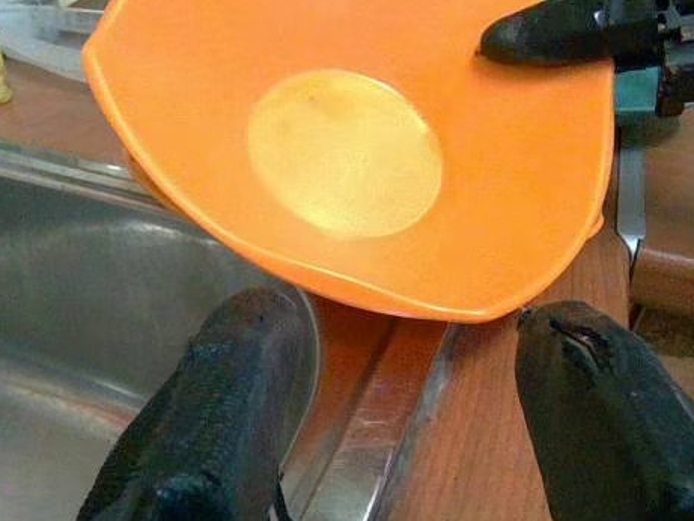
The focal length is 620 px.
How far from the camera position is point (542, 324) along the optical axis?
0.293 feet

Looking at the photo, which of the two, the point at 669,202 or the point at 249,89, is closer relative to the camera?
the point at 249,89

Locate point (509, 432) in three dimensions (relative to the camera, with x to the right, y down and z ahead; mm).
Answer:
(55, 59, 202)

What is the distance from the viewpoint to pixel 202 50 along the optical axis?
0.245 meters

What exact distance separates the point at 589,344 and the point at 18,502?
36.8cm

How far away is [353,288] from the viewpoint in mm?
184

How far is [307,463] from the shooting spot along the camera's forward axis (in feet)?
0.598

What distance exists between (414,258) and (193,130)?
0.098m

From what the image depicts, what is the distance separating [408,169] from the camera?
27.9 cm

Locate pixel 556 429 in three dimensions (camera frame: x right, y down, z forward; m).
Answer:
(0.029, 0.024, 0.083)

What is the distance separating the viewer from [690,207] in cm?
34.5

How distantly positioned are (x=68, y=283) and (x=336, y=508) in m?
0.245

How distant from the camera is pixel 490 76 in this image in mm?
279

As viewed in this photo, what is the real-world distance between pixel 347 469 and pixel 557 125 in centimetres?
16.6

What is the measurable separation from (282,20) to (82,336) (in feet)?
0.733

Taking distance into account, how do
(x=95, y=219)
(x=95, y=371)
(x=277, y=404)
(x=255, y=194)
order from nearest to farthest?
(x=277, y=404) → (x=255, y=194) → (x=95, y=219) → (x=95, y=371)

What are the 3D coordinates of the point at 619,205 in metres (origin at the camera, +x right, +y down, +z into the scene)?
(0.154, -0.031, 0.341)

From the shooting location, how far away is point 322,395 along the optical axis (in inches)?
8.08

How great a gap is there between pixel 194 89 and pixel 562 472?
0.205 meters

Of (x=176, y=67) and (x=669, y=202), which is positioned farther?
(x=669, y=202)

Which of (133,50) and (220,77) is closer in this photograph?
(133,50)

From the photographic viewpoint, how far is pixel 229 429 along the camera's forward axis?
0.210 ft

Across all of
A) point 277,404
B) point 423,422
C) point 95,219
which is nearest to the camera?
point 277,404
